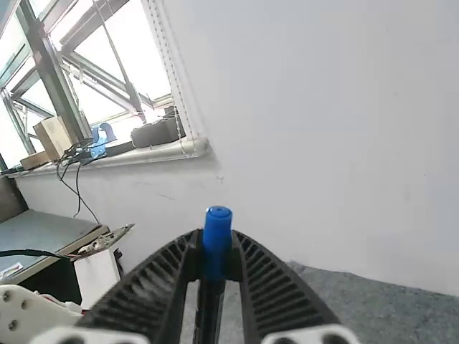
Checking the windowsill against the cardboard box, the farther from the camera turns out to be the cardboard box.
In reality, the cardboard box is 12.9 cm wide.
